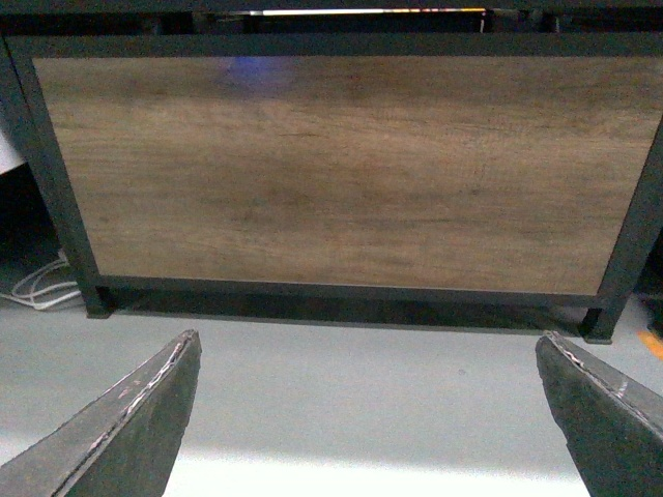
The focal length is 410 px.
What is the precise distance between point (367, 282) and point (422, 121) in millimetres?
312

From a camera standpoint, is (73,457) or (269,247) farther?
(269,247)

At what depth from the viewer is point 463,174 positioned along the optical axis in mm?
657

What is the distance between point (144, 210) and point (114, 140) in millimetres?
130

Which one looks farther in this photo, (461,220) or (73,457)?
(461,220)

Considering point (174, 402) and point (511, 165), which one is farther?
point (511, 165)

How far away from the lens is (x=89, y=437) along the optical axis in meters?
0.07

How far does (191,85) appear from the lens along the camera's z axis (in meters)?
0.61

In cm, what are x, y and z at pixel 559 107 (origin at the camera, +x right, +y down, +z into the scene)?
(33.2, -21.3, 59.4)

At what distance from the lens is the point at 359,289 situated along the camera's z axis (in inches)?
31.33

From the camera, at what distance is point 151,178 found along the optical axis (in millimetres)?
704

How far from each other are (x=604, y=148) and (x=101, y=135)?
0.79 m

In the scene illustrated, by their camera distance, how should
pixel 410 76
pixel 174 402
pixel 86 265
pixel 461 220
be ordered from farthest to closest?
pixel 86 265, pixel 461 220, pixel 410 76, pixel 174 402

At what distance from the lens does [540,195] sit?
0.67 m

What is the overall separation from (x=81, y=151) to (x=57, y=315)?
43.7cm

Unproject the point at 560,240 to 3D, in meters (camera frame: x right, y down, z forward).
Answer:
(0.396, -0.022, 0.708)

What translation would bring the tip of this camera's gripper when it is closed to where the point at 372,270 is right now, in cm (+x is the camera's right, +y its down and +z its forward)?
(6.8, 1.0, 67.3)

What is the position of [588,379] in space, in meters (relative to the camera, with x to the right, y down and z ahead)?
(0.051, 0.025, 0.080)

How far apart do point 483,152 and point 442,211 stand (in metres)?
0.11

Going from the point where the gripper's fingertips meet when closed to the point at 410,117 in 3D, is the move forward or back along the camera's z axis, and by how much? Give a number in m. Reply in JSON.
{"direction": "forward", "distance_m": 0.515}

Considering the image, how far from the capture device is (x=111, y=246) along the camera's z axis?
79.4 centimetres

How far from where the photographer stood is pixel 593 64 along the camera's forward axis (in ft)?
1.85

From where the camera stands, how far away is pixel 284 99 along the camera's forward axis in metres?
0.62

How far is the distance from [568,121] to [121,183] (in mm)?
727

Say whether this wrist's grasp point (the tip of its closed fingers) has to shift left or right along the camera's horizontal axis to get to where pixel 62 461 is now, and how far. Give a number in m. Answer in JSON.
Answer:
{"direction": "left", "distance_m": 0.048}

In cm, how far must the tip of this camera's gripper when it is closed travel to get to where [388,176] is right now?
59.3

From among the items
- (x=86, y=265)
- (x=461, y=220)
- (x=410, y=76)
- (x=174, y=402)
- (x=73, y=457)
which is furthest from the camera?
(x=86, y=265)
